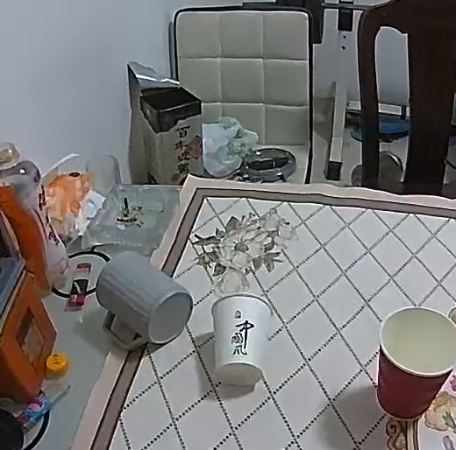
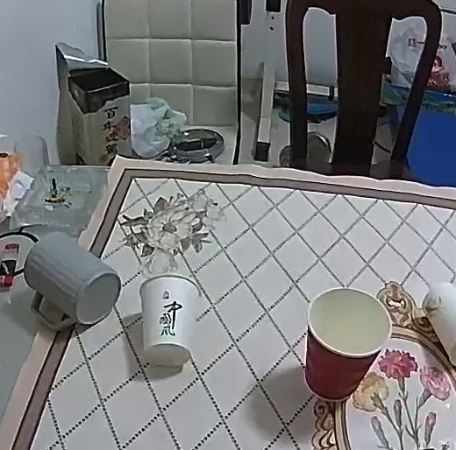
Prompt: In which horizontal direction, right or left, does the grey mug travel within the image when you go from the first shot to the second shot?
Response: Left.

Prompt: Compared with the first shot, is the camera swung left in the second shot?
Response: No.

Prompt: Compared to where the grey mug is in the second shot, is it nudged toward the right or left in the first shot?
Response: Right.

